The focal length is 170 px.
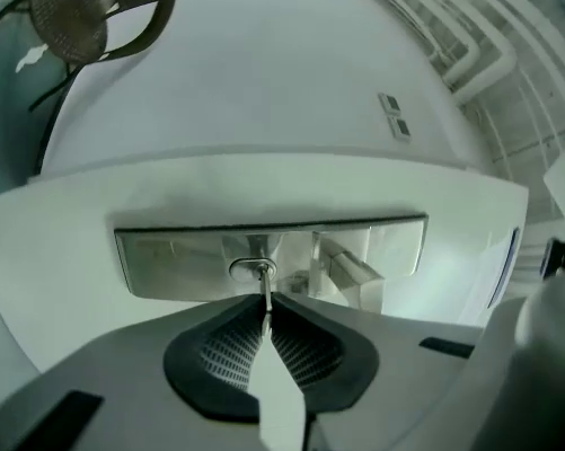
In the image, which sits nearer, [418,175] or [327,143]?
[327,143]

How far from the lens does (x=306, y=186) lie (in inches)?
5.51

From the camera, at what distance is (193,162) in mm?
118

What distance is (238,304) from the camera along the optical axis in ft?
0.30

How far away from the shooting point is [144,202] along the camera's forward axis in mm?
115

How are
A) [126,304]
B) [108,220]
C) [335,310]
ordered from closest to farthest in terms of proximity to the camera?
[335,310] → [108,220] → [126,304]

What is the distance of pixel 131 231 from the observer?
11.5 cm

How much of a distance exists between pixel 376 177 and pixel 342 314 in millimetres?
127

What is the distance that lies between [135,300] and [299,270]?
6.77 inches

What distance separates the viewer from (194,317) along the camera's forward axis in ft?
0.24

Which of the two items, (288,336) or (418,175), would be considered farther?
(418,175)

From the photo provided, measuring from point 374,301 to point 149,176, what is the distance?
205 mm

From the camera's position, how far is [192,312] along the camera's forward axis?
0.08m

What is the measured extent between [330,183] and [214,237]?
0.350 ft

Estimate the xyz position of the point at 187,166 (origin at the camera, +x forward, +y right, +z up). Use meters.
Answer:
(0.118, -0.075, 0.047)

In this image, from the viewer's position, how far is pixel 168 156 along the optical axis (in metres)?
0.11

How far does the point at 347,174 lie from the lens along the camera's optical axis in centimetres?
14.4

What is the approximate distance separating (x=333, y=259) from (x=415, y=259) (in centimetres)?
12.3

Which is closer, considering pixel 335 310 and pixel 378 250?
pixel 335 310

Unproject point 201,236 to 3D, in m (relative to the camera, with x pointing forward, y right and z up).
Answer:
(0.125, -0.063, -0.009)

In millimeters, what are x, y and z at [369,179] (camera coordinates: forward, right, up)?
(150, 82, 41)

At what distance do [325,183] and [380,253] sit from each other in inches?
3.58

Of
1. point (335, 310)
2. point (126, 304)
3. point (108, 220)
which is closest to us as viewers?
point (335, 310)
